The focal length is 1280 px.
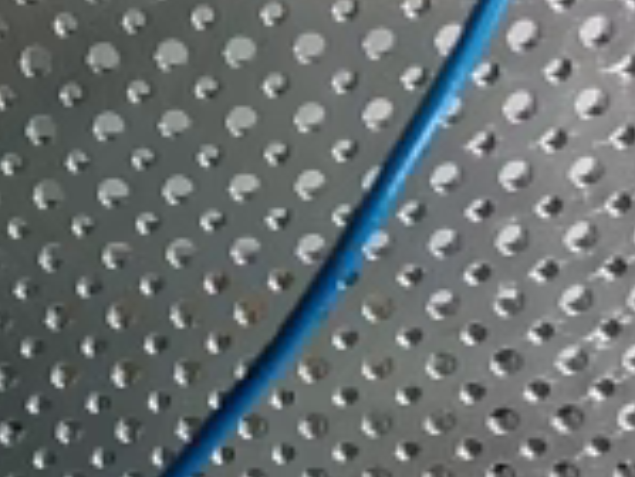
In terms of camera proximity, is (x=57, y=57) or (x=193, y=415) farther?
(x=193, y=415)

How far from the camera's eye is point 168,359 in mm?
405

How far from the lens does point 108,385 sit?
407mm

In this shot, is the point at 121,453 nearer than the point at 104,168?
No

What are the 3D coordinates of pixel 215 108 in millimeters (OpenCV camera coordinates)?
(-30, -38, 383)

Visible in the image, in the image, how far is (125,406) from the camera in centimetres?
40.9

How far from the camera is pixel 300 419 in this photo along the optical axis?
41.4 centimetres

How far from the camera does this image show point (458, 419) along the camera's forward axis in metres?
0.417

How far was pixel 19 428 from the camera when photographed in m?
0.413

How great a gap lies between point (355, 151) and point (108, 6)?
84 millimetres

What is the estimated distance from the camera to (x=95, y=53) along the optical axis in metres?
0.377

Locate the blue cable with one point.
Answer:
(347, 257)

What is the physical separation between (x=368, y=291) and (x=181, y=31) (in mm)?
98

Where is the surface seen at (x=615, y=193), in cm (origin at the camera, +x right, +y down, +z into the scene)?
(8.7, -1.2, 39.9)

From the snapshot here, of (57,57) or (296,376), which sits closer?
(57,57)

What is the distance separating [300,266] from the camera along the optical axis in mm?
399

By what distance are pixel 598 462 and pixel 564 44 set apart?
0.441ft

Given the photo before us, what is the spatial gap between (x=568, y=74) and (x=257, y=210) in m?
0.097
